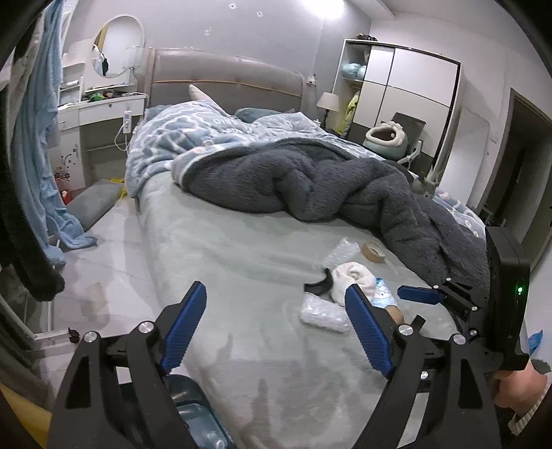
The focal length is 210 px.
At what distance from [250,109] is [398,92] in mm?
1587

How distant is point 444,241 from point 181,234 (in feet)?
1.772

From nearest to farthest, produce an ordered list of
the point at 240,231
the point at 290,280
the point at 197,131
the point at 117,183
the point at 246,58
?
the point at 290,280
the point at 240,231
the point at 197,131
the point at 117,183
the point at 246,58

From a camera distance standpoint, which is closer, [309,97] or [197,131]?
[197,131]

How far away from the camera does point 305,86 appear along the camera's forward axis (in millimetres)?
1852

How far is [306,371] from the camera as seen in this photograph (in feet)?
0.654

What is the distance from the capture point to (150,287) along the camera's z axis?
719 mm

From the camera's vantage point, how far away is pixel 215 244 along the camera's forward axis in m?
0.354

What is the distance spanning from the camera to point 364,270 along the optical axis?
286 millimetres

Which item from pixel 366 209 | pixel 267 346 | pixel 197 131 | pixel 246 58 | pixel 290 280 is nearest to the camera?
pixel 267 346

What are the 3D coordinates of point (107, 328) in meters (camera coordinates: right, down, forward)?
(-0.588, 0.353, 0.511)

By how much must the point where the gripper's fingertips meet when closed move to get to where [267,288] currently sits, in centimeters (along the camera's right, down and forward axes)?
(-0.9, 5.1, 16.7)

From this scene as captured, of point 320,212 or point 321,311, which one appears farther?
point 320,212

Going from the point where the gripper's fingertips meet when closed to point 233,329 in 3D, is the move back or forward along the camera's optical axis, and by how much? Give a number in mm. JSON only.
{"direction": "forward", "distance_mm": 109}

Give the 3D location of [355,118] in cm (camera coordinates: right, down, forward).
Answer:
(98.7, -133.4, 217.7)

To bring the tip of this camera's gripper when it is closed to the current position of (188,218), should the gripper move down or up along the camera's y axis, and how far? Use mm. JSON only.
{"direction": "up", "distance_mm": 57}

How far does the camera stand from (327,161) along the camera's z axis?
563mm

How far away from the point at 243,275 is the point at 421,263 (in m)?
0.364

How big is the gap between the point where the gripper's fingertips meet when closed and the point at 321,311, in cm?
14.3

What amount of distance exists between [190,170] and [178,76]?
4.308 feet

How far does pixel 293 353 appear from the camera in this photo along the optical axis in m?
0.218

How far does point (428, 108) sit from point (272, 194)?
2.116 metres

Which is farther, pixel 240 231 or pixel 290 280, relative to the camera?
pixel 240 231

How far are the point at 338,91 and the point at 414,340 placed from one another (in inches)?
115.23

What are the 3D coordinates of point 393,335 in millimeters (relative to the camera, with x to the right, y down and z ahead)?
(50, 45, 70)

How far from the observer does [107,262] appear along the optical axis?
74.1cm

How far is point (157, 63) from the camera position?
1001 mm
